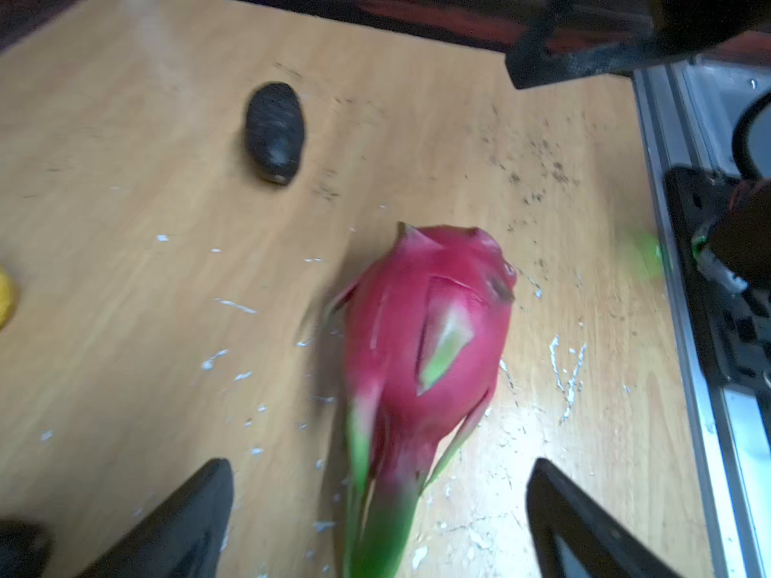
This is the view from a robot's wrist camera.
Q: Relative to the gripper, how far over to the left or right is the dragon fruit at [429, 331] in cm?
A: It comes to 2.8 centimeters right.
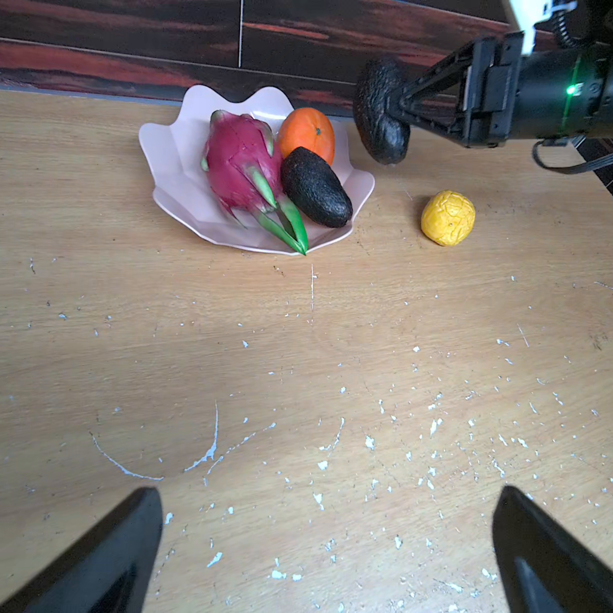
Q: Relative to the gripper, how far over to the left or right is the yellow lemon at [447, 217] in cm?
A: It comes to 16.8 centimeters right.
